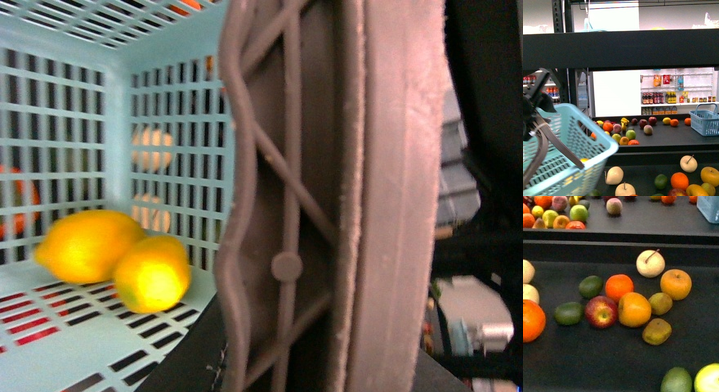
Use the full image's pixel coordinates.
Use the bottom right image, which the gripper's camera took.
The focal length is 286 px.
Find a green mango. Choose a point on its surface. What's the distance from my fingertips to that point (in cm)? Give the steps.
Where the fingertips would meet: at (621, 338), depth ≈ 10.0 cm
Green mango: at (676, 387), depth ≈ 52.0 cm
Ahead = object depth - fingertip depth = 52.0 - 10.0 = 42.0 cm
Right of the fingertips ≈ 13.3 cm
Down from the fingertips ≈ 18.5 cm
Total distance = sqrt(ahead^2 + right^2 + down^2) = sqrt(42.0^2 + 13.3^2 + 18.5^2) = 47.8 cm
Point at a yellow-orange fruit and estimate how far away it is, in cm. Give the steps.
Pixel: (634, 310)
Edges: (634, 292), (634, 327)
Apparent size = 327 - 292 = 35 px
Real size ≈ 8.9 cm
Depth = focal length * real size / apparent size = 286 * 8.9 / 35 = 72.7 cm
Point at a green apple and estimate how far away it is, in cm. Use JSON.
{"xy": [718, 387], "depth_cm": 50.3}
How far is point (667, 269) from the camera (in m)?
0.981
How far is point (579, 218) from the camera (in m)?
1.441
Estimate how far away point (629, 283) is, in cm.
79.8
